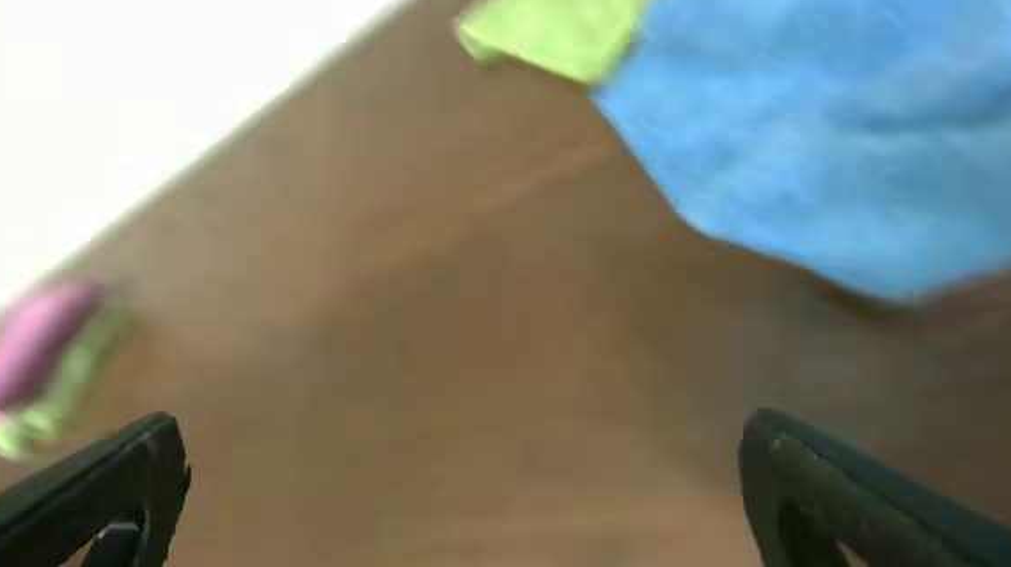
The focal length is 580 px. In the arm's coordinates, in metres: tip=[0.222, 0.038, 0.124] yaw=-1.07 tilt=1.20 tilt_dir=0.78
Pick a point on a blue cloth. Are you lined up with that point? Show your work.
Blue cloth: pixel (811, 100)
Going straight down, the gripper lands: below the image
Offset right in the image ≈ 0.090 m
Offset up in the image ≈ 0.160 m
Image right, in the arm's axes = (cos(yaw), sin(yaw)) = (cos(-1.07), sin(-1.07)) = (0.480, -0.877)
Image up, in the arm's axes = (-sin(yaw), cos(yaw)) = (0.877, 0.480)
Move = offset right · image right + offset up · image up = 0.090 · (0.480, -0.877) + 0.160 · (0.877, 0.480) = (0.184, -0.002) m
New position = tip + move = (0.222, 0.038) + (0.184, -0.002) = (0.406, 0.036) m
Distance to move = √(0.184² + (-0.002)²) = 0.184 m
Lined up (within 0.02 m)? 0.184 ≥ 0.02, so no
